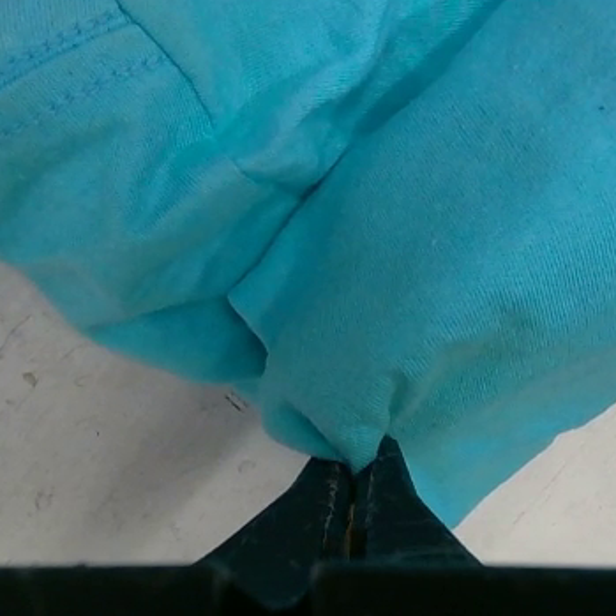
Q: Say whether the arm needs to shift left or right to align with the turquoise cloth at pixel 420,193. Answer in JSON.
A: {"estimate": "right"}
